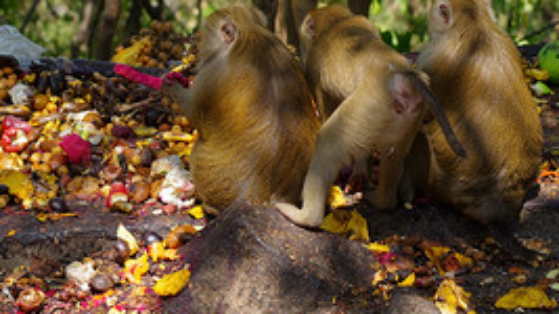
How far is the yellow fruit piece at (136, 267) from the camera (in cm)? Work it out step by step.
Edge pixels: (137, 257), (137, 284)
Physical size ≈ 13.0 cm
Size in pixels = 284 − 257 = 27 px
Focal length ≈ 990 px
Distance = focal length × physical size ÷ size in pixels = 990 × 13.0 ÷ 27 = 476.7 cm
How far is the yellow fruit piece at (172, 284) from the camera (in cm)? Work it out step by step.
Edge pixels: (153, 289), (191, 273)
Physical size ≈ 18.3 cm
Size in pixels = √((191 − 153)² + (289 − 273)²) = 41 px
Distance = focal length × physical size ÷ size in pixels = 990 × 18.3 ÷ 41 = 441.9 cm
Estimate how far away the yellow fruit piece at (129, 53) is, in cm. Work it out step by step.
Edge pixels: (115, 51), (150, 51)
Physical size ≈ 25.1 cm
Size in pixels = 150 − 115 = 35 px
Distance = focal length × physical size ÷ size in pixels = 990 × 25.1 ÷ 35 = 710.0 cm
